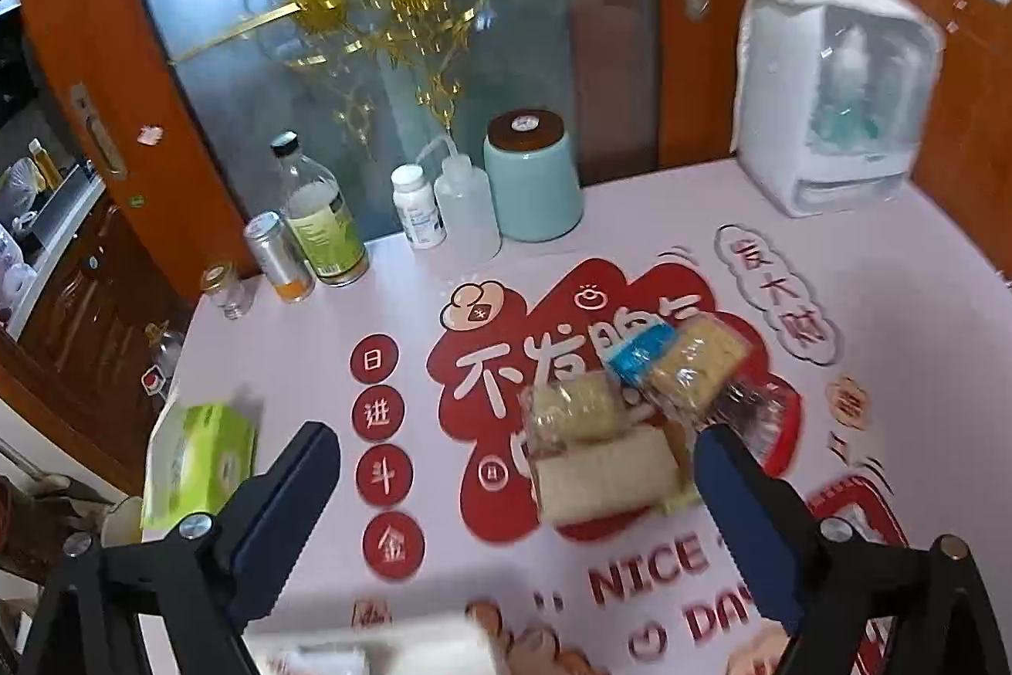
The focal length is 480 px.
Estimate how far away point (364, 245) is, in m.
0.614
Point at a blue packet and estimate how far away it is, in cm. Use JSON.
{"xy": [637, 352], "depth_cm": 41.9}
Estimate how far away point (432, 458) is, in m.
0.398
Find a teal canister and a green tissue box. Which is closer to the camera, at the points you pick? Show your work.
Teal canister: at (533, 182), depth ≈ 50.5 cm
Green tissue box: at (204, 456), depth ≈ 34.4 cm
Depths: 34.4 < 50.5
Closer: green tissue box
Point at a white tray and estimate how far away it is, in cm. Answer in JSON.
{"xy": [436, 649], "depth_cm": 28.0}
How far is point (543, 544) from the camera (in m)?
0.335
